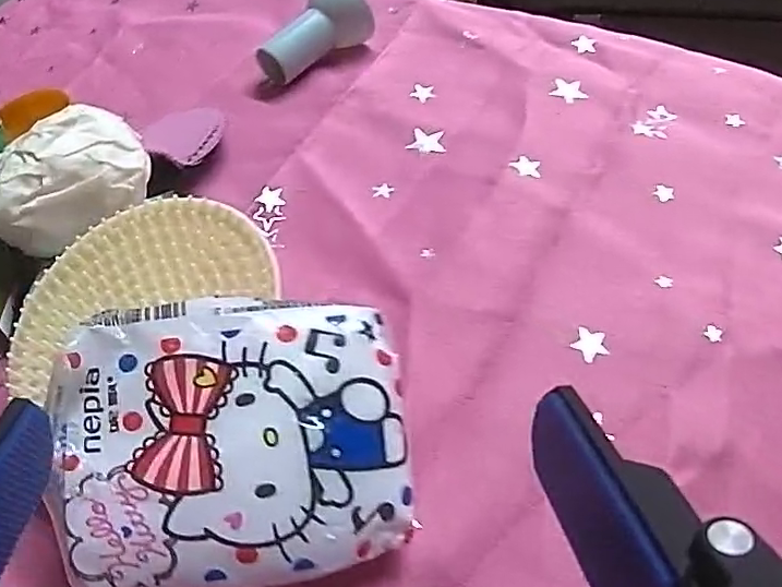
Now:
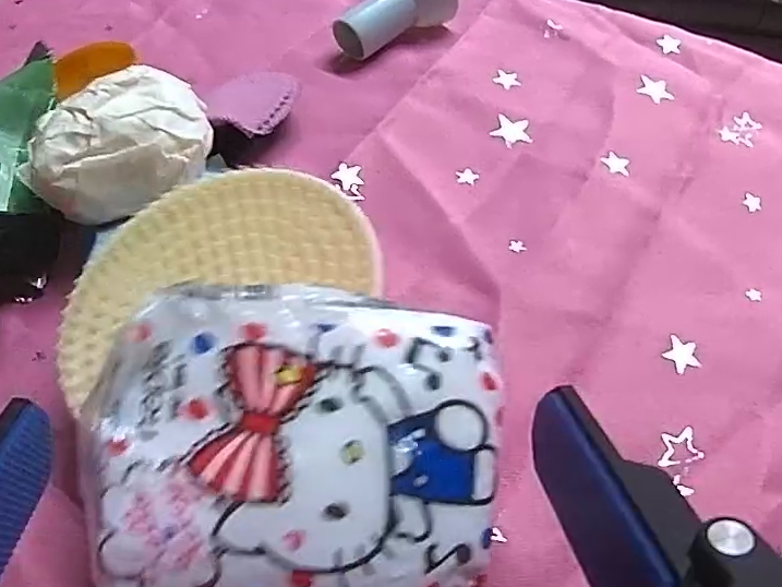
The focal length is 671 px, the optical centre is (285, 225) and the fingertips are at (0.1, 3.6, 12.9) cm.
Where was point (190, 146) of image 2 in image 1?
[133, 175]
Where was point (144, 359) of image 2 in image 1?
[80, 384]
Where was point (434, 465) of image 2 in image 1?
[345, 438]
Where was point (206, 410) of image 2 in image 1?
[140, 421]
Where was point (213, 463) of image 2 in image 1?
[153, 466]
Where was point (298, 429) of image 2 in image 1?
[221, 424]
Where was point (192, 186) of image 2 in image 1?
[114, 219]
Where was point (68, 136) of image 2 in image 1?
[21, 178]
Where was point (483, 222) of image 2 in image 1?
[398, 232]
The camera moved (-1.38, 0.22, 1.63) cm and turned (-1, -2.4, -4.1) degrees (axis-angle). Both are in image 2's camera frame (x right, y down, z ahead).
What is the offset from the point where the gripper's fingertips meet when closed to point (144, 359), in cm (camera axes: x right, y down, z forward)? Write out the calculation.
Match in image 1: (80, 384)
Lens distortion: too large to triangulate
Estimated depth ≈ 12.2 cm
Right of the camera = (x - centre x) · depth / focal length = (144 - 285) · 12.2 / 671 = -2.6 cm
Down from the camera = (y - centre y) · depth / focal length = (359 - 225) · 12.2 / 671 = 2.4 cm
Offset = (right, down, depth) - fingertips = (-2.6, 2.4, 12.2) - (0.1, 3.6, 12.9) = (-2.7, -1.2, -0.7) cm
If I closed now, would that point be between the fingertips? maybe
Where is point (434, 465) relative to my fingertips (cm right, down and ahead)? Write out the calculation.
Match in image 1: (345, 438)
Lens distortion: too large to triangulate
Estimated depth ≈ 11.1 cm
Right of the camera ≈ 2.6 cm
Down from the camera ≈ 4.2 cm
Offset = (right, down, depth) - fingertips = (2.6, 4.2, 11.1) - (0.1, 3.6, 12.9) = (2.5, 0.6, -1.8) cm
If I closed now, would that point be between the fingertips? maybe
